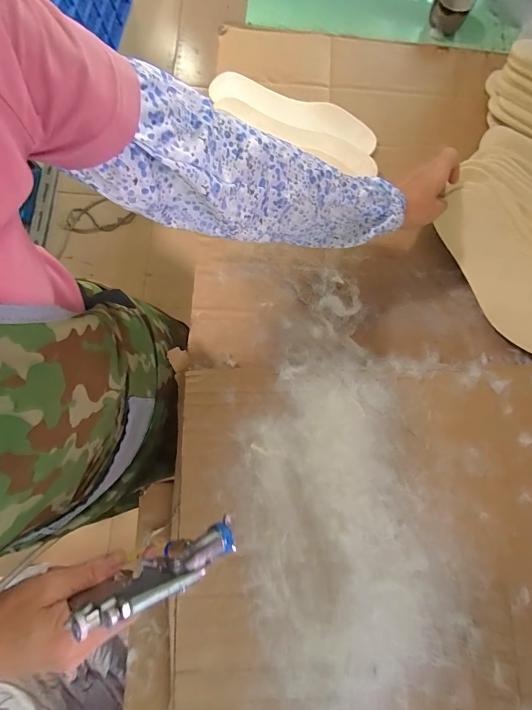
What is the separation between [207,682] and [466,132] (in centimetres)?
84.1

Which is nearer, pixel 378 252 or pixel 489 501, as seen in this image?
pixel 489 501

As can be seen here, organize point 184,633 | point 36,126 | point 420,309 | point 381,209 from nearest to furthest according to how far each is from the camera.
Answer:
1. point 36,126
2. point 381,209
3. point 184,633
4. point 420,309

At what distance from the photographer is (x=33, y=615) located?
28.5 cm

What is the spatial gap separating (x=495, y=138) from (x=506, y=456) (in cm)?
45.8

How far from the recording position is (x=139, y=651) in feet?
1.48

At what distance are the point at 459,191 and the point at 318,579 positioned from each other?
0.51 meters

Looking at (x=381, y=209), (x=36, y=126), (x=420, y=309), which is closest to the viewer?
(x=36, y=126)

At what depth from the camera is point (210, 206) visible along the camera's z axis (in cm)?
29.9

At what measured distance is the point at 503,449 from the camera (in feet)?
1.38

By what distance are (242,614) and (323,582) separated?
0.10 metres

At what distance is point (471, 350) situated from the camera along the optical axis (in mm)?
494

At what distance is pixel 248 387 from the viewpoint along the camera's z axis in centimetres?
46.5

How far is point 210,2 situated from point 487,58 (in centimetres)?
141.0

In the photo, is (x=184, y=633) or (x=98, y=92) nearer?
(x=98, y=92)

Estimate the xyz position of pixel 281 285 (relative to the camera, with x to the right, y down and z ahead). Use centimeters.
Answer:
(2.6, -10.3, 51.7)

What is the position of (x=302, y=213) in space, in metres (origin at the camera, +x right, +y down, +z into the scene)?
(0.040, -0.147, 0.359)

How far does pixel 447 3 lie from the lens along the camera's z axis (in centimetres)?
53.8

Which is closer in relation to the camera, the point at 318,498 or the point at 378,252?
the point at 318,498

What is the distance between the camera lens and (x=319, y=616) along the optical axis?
1.373 ft

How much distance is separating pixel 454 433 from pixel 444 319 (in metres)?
0.17

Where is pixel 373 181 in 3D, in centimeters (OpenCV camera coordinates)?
(12.5, -19.8, 38.8)

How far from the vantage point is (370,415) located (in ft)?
1.49
